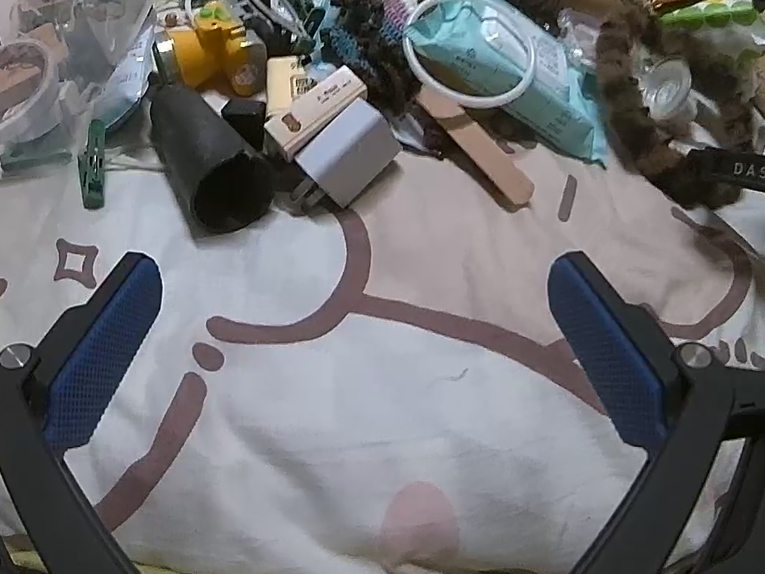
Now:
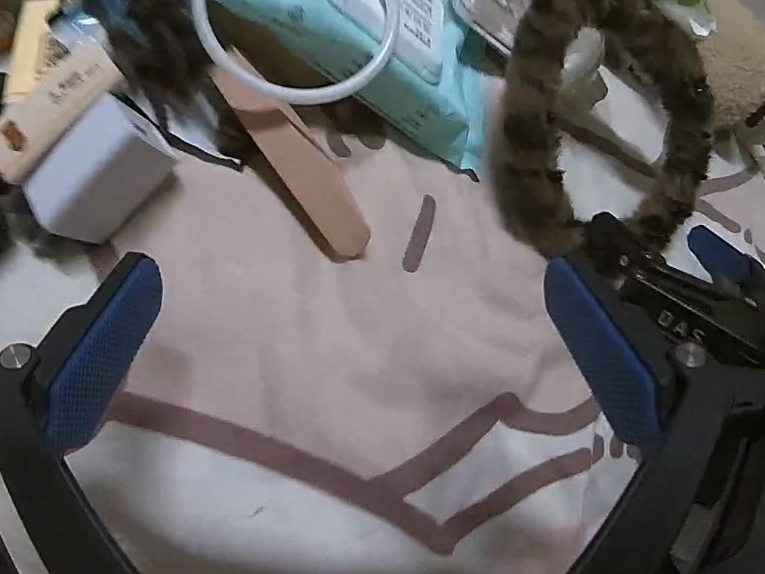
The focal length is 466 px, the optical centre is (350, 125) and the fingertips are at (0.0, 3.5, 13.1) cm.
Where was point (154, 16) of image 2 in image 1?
[379, 57]
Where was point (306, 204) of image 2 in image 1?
[490, 172]
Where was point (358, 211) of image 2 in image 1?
[524, 176]
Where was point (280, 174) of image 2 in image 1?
[470, 155]
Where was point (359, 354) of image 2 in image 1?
[533, 266]
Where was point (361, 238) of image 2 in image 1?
[528, 191]
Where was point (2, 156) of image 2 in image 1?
[281, 135]
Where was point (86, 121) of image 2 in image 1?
[345, 113]
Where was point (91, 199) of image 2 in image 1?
[348, 163]
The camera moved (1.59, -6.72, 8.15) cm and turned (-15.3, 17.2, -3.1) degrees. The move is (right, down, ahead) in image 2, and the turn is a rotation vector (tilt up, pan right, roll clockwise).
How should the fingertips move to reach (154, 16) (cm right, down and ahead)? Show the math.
Same point in image 1: (379, 57)
Lens distortion: too large to triangulate
Depth by eye ≈ 15.2 cm
Right of the camera ≈ -7.0 cm
Down from the camera ≈ -3.9 cm
From the fingertips = (right, down, depth) − fingertips = (-7.0, -3.9, 15.2) − (0.0, 3.5, 13.1) = (-7.0, -7.4, 2.1) cm
Between the fingers? no
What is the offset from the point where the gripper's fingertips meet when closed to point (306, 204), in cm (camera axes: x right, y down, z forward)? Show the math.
Same point in image 1: (490, 172)
Lens distortion: small
With the camera's turn undone = (490, 172) rotated by (15.3, -17.2, 3.1) degrees = (347, 50)
Parallax in y = 50 − 204 = -154 px
Pixels from centre = 50 − 125 = -75 px
Depth = (focal length × move down − pixels from centre × move ahead) / parallax = (466 × (-6.72) − (-75) × 8.15) / (-154) = (-3131.52 − (-611.25)) / (-154) = -2520.27 / (-154) = 16.4 cm
Right of the camera = (x − centre x) × depth / focal length = (306 − 350) × 16.4 / 466 = -1.5 cm
Down from the camera = (y − centre y) × depth / focal length = (204 − 125) × 16.4 / 466 = 2.8 cm
From the fingertips = (right, down, depth) − fingertips = (-1.5, 2.8, 16.4) − (0.0, 3.5, 13.1) = (-1.5, -0.7, 3.3) cm
Between the fingers? no
